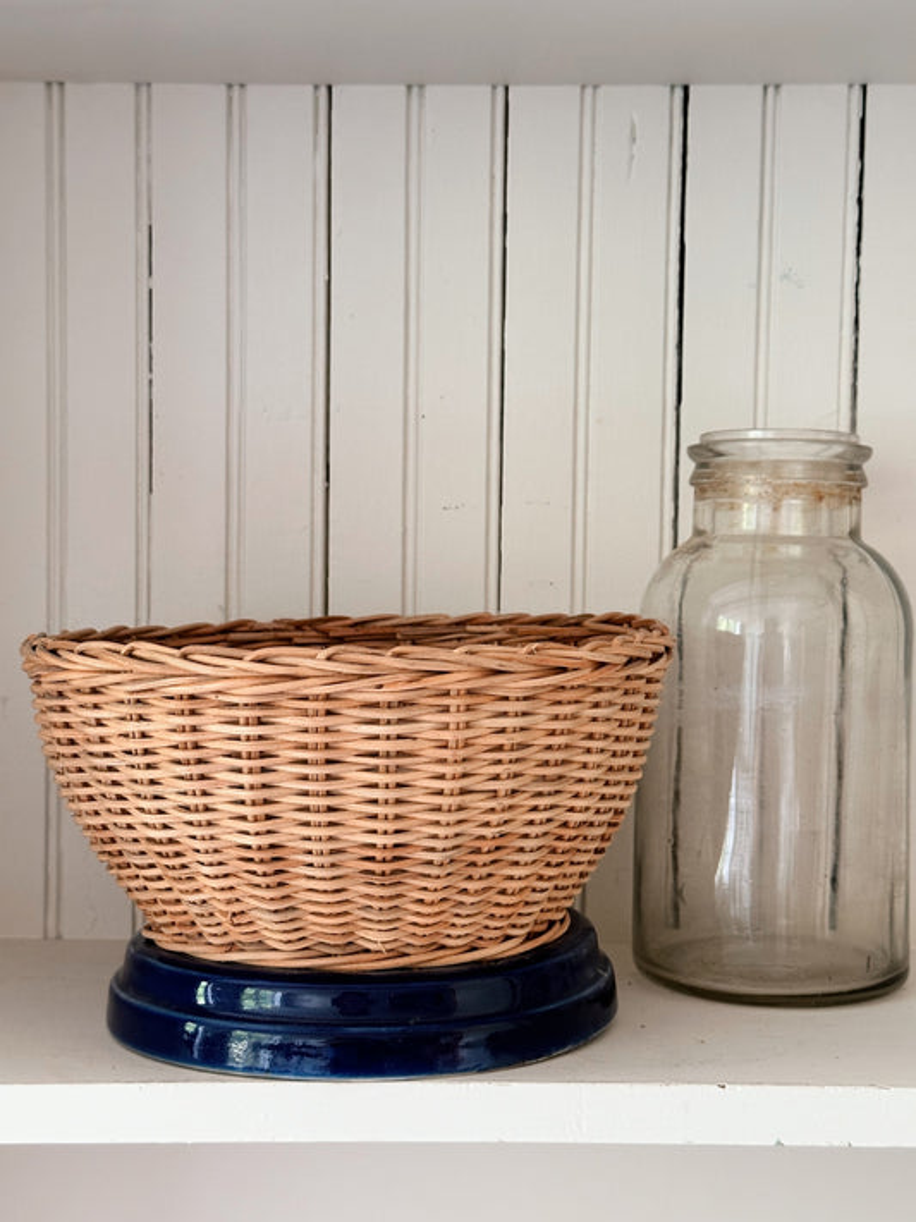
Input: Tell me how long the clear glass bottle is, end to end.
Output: About 25.2 cm
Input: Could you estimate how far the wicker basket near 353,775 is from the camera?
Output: About 73.9 cm
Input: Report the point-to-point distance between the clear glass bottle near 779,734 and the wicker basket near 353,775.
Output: About 23.8 cm
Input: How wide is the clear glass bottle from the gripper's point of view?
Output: About 11.1 cm
